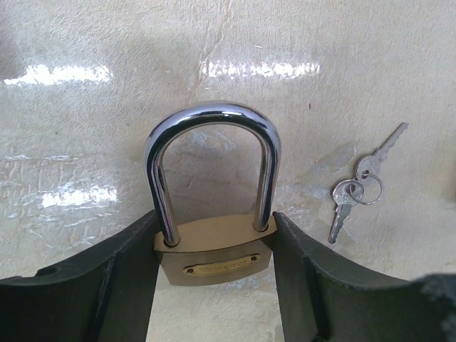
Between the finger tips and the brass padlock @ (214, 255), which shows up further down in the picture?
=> the brass padlock @ (214, 255)
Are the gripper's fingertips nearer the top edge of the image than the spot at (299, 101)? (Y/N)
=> N
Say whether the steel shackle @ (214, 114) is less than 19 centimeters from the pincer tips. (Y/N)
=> Y
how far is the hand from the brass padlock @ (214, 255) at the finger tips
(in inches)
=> approx 1.3 inches
